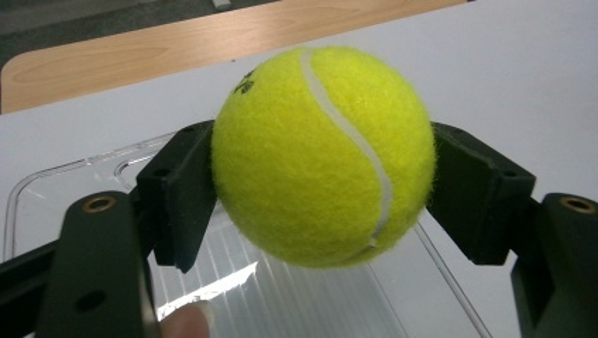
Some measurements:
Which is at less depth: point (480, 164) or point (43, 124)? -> Point (480, 164)
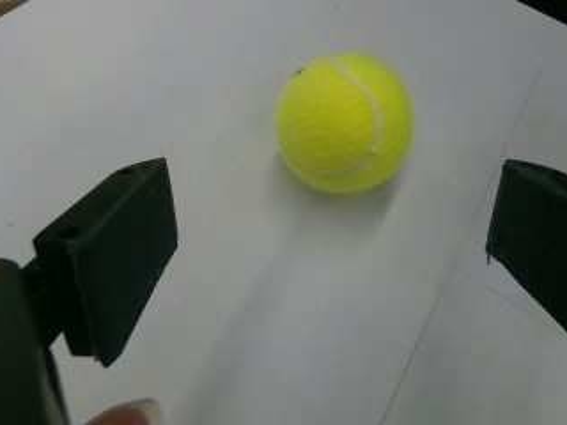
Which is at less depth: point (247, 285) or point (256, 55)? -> Point (247, 285)
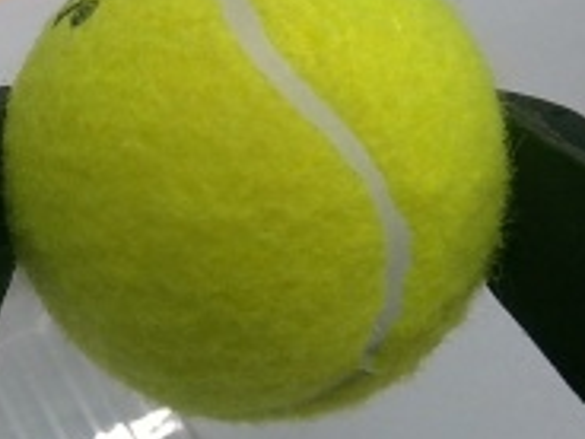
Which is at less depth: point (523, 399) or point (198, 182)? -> Point (198, 182)
